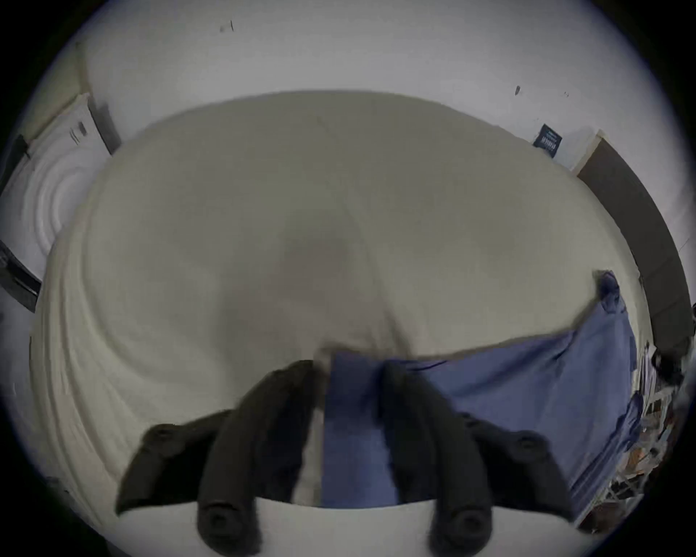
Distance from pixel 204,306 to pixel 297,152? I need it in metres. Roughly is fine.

0.21 metres

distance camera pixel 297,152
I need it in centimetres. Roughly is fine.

22 centimetres

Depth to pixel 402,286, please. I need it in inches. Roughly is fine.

5 inches

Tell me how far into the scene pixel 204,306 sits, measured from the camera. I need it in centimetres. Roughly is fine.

12 centimetres

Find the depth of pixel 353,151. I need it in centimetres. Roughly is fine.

23 centimetres

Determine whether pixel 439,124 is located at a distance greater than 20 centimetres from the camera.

Yes

